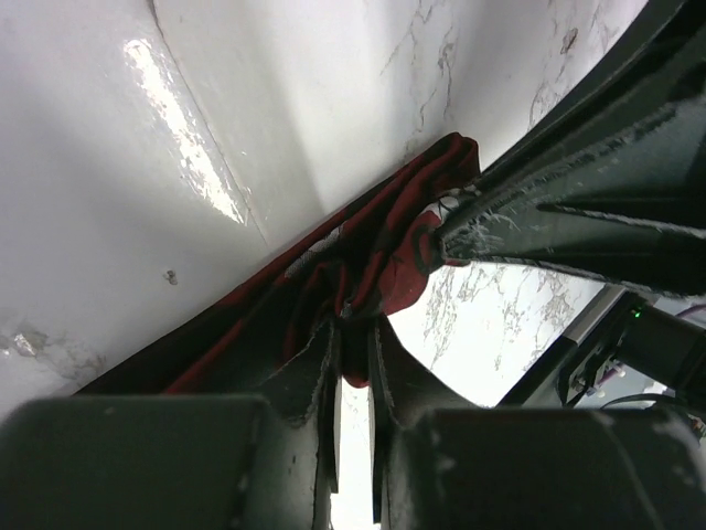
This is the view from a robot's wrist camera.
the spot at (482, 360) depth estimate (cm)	27
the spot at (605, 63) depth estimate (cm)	12
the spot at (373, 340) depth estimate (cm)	11
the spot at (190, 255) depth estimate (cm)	11
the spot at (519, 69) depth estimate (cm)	17
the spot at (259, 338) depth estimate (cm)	13
